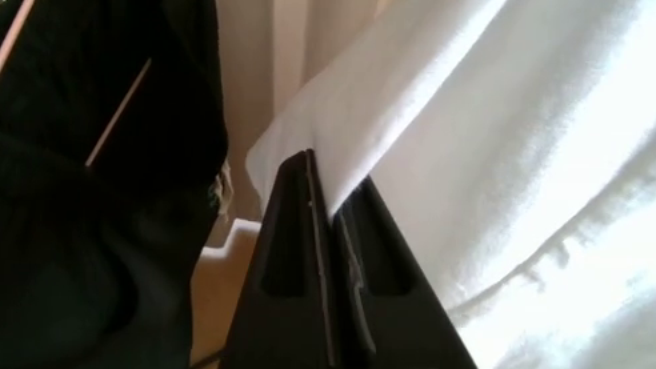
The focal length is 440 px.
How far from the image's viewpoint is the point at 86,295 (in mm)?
280

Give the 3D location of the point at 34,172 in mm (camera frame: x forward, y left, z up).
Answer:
(214, 157, 6)

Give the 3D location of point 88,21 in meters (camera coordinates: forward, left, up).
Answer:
(0.320, 0.188, 0.128)

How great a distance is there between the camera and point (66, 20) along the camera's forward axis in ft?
0.951

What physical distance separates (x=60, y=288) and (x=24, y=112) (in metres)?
0.117

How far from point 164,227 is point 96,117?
0.352 ft

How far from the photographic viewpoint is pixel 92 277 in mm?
286

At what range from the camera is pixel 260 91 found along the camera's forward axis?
93.5 centimetres

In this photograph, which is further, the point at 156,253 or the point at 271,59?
the point at 271,59

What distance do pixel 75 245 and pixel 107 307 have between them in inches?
2.38

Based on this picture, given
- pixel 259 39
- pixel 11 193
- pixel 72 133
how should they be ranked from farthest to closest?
1. pixel 259 39
2. pixel 72 133
3. pixel 11 193

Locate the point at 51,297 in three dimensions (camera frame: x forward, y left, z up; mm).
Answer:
(251, 172, -71)

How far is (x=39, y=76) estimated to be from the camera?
274mm

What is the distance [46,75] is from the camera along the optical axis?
0.918 ft

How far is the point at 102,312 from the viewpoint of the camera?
298 mm

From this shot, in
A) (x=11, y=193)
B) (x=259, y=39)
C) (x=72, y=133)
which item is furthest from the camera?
(x=259, y=39)

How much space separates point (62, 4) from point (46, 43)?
31 millimetres

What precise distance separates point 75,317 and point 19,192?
0.337 feet

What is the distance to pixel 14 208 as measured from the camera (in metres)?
0.218

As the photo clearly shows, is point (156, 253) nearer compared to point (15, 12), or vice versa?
point (15, 12)

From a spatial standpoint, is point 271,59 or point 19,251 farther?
point 271,59

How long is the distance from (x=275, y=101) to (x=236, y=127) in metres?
0.111

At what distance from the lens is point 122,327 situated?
12.64 inches
